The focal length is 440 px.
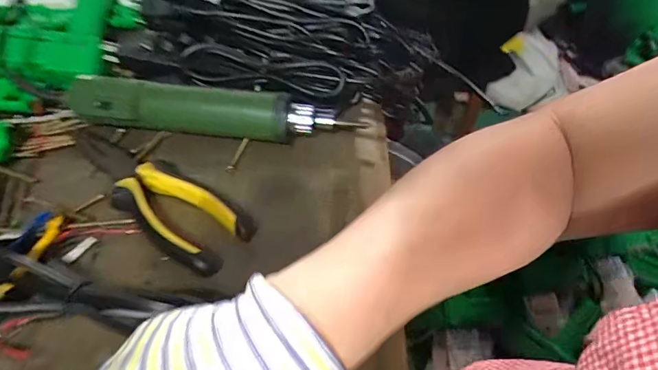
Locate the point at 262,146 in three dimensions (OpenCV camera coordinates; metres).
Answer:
(-0.058, -0.033, 0.376)

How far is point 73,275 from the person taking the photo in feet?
0.936

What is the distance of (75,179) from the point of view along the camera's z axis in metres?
0.342

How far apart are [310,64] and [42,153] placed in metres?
0.234

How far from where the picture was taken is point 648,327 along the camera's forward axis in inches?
7.53

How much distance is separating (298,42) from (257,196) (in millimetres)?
172

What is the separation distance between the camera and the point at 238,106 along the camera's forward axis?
0.359 m

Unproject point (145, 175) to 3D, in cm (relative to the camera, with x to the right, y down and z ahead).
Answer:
(-13.7, -0.7, 32.5)

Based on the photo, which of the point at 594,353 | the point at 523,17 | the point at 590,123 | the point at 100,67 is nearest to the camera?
the point at 594,353

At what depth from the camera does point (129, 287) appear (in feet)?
0.926

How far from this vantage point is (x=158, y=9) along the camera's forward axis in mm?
435

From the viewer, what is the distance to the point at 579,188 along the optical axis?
0.834 ft

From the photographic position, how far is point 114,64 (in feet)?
1.383

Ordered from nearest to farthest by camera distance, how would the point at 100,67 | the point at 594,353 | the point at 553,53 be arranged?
1. the point at 594,353
2. the point at 100,67
3. the point at 553,53

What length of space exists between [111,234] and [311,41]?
25.3cm

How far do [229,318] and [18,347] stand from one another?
6.36 inches

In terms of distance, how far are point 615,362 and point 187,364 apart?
0.612 ft

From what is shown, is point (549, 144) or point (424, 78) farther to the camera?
point (424, 78)

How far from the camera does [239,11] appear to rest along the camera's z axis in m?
0.442

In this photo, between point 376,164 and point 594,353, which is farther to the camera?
point 376,164

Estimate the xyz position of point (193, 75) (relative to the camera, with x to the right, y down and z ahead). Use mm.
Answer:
(-126, -102, 404)

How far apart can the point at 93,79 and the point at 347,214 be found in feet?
0.762

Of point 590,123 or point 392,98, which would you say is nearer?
point 590,123
